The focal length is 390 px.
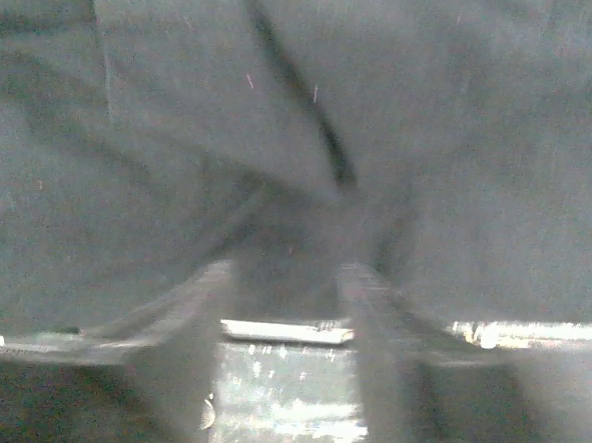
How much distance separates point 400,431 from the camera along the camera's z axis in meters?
0.078

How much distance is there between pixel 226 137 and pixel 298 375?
145 millimetres

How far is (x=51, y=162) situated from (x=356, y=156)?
13.3cm

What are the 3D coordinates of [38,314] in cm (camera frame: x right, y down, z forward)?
(-13.5, 4.9, 20.8)

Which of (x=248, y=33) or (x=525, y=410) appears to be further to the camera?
(x=248, y=33)

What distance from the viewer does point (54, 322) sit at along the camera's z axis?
21.0 centimetres

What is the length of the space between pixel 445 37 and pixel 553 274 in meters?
0.138

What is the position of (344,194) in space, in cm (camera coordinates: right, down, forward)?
(2.2, -1.2, 18.1)

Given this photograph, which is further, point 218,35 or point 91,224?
point 91,224

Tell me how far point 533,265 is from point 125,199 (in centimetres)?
20.6

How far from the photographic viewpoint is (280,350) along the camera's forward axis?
223 millimetres

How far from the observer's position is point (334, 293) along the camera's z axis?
0.203m

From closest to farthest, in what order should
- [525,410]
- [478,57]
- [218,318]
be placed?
[525,410] → [218,318] → [478,57]

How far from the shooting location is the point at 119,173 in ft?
0.572

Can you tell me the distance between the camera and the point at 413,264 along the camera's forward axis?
19.8 centimetres

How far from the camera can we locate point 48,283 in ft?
0.651

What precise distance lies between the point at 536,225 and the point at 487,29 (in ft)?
0.321

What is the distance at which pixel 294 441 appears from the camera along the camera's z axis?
0.819 feet

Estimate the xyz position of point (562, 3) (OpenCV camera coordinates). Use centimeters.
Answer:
(10.5, -8.6, 15.0)

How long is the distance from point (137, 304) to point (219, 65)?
0.414 feet

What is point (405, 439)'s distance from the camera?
0.075m

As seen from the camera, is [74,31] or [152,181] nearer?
[74,31]

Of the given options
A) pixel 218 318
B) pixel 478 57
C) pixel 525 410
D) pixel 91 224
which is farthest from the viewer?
pixel 91 224
